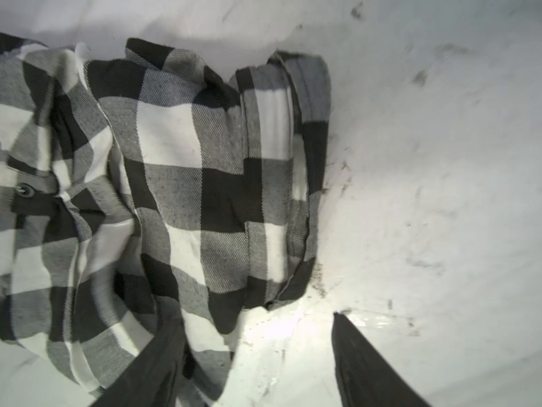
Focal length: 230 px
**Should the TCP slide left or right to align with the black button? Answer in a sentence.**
I'd say left.

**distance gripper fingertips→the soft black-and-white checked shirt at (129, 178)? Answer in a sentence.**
It's 124 mm.

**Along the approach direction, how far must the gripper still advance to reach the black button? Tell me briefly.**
Around 130 mm forward.

